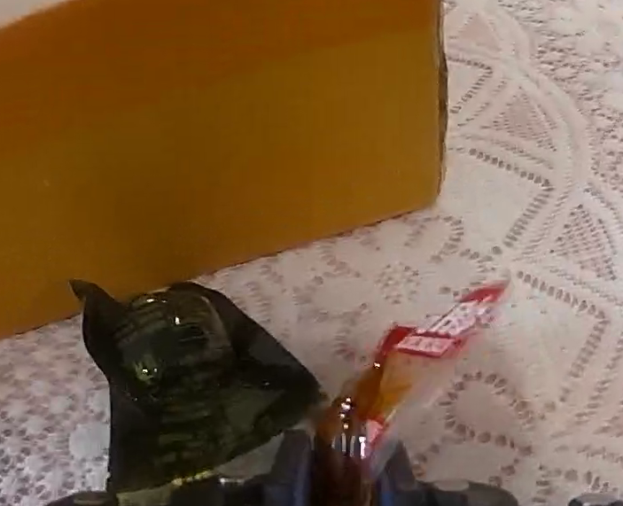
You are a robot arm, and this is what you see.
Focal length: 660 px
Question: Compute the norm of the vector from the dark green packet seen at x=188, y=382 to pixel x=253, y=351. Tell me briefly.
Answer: The distance from the dark green packet seen at x=188, y=382 to pixel x=253, y=351 is 2 cm.

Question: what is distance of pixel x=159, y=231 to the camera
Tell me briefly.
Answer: The depth of pixel x=159, y=231 is 21 cm.

